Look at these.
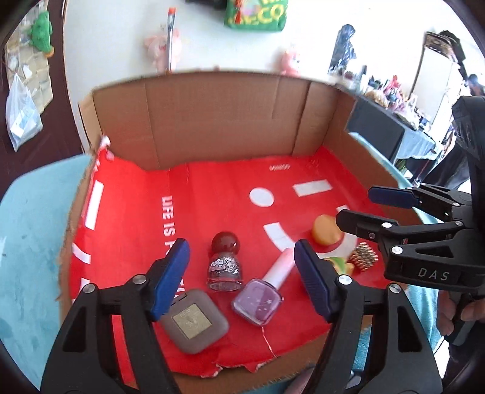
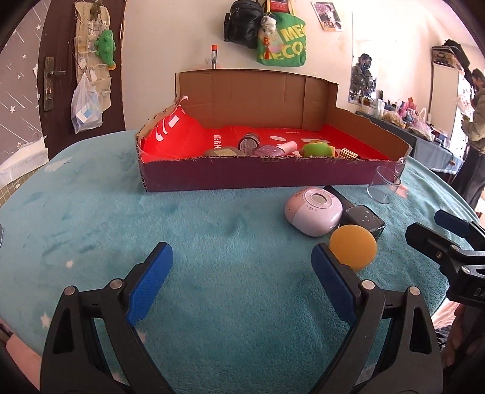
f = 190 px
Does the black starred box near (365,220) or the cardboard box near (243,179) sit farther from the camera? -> the cardboard box
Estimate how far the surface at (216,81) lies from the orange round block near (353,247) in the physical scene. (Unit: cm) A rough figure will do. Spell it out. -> thirty-nine centimetres
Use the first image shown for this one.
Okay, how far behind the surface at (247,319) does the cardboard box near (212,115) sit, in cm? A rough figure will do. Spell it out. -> ten centimetres
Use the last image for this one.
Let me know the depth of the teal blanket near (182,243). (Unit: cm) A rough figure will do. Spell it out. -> thirteen centimetres
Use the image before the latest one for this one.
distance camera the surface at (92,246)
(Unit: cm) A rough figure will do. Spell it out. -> thirteen centimetres
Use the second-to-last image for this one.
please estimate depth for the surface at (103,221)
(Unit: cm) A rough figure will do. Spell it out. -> fifteen centimetres
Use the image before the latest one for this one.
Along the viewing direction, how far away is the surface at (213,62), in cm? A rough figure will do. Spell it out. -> eighty-seven centimetres
